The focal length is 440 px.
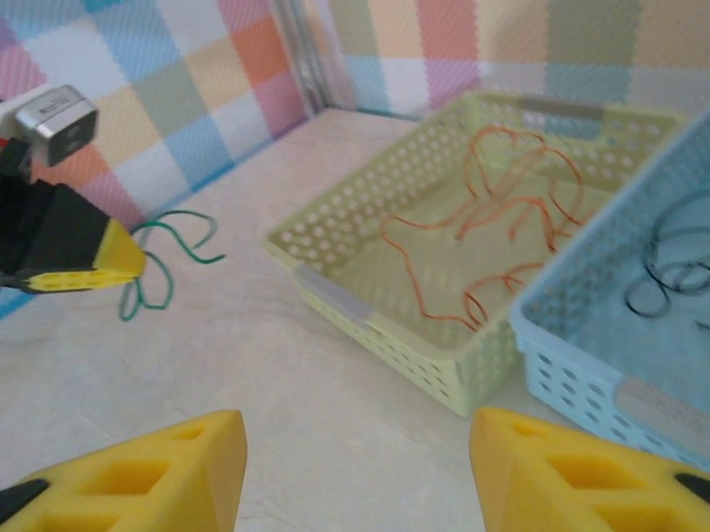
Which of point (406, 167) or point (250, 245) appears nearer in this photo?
point (406, 167)

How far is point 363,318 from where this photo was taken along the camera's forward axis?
0.876 feet

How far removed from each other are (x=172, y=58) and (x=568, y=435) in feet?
2.34

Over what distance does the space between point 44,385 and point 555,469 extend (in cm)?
50.1

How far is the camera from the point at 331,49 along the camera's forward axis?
0.72 m

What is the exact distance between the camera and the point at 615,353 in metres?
0.29

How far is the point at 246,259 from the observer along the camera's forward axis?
1.616ft

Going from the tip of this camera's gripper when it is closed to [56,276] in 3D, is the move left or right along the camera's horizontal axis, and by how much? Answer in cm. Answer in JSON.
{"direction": "left", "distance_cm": 17.2}

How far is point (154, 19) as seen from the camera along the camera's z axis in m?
0.60

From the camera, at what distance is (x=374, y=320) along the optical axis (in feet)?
0.86

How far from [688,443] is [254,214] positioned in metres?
0.49

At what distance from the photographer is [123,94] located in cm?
60.5

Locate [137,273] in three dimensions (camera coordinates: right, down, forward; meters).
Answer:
(-0.140, 0.004, 0.285)

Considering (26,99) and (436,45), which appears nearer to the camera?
(26,99)

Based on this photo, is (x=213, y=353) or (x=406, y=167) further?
(x=406, y=167)

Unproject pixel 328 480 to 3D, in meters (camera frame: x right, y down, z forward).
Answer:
(-0.014, 0.139, 0.283)

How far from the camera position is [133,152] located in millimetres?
640

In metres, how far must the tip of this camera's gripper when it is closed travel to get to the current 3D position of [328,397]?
0.25

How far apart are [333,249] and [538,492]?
1.188 feet

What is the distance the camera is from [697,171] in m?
0.35

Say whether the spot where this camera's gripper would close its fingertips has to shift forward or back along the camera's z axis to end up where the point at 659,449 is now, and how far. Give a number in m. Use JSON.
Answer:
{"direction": "forward", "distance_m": 0.119}

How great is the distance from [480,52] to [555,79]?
9.8 centimetres

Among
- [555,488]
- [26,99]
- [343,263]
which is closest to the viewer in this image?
[555,488]

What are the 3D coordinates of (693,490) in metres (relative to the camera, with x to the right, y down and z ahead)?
(0.048, 0.031, 0.060)

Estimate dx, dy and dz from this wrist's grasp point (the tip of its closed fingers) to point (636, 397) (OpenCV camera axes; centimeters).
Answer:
(12.3, 2.1, 9.5)

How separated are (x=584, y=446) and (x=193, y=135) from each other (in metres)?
0.72

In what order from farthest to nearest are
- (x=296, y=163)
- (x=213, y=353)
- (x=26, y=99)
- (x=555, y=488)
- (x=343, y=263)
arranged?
(x=296, y=163)
(x=343, y=263)
(x=213, y=353)
(x=26, y=99)
(x=555, y=488)
